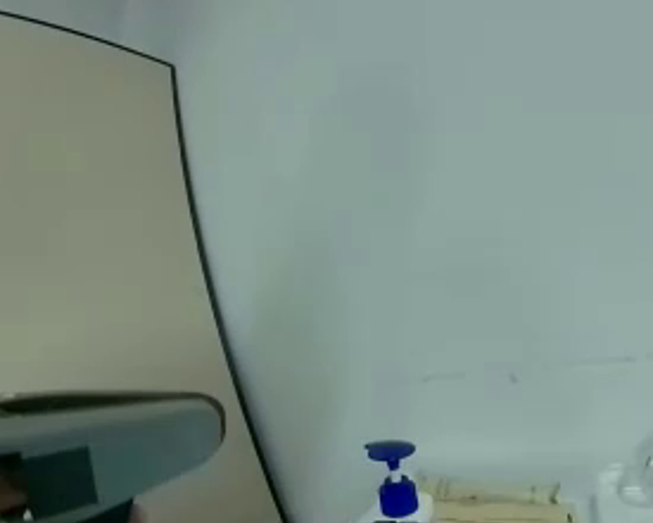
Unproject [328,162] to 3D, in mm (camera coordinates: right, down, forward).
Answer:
(2, -163, 611)

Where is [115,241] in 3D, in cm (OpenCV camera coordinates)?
(-39.2, -5.0, 66.2)

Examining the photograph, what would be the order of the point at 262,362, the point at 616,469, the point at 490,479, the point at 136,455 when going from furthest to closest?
the point at 262,362 → the point at 490,479 → the point at 616,469 → the point at 136,455

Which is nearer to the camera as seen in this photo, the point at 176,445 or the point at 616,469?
the point at 176,445

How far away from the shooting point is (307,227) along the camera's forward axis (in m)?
0.63

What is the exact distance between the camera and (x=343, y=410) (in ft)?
1.85

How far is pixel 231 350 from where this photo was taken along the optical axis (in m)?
0.73

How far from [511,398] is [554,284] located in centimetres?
16.5

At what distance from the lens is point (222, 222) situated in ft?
2.48

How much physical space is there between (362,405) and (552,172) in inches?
17.53

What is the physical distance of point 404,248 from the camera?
1.712 ft

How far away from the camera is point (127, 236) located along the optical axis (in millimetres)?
683

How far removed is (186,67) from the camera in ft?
2.95

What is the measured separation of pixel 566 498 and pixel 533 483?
48 millimetres

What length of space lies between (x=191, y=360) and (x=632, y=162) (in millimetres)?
765

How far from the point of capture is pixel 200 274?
2.470 ft

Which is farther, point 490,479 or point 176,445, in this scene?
point 490,479
